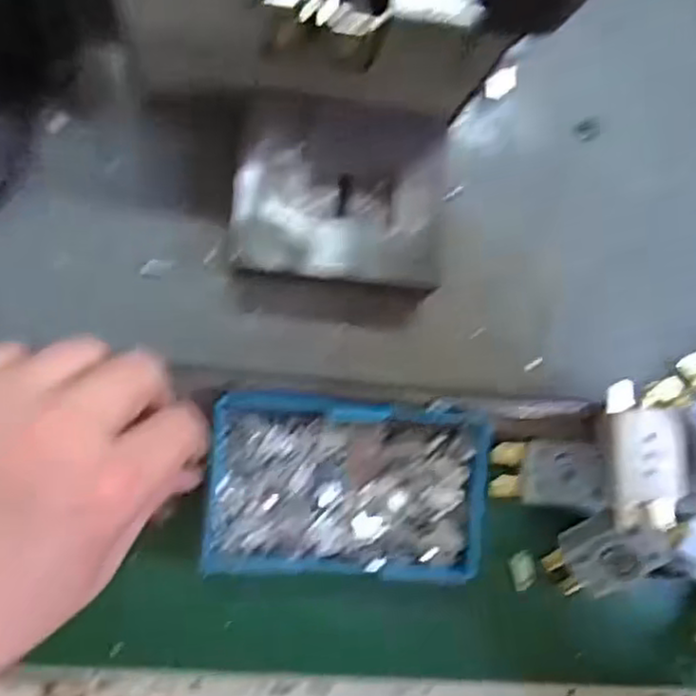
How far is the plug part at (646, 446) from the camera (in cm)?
29.0
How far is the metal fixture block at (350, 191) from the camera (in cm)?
26.8
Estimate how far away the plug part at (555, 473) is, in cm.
31.0
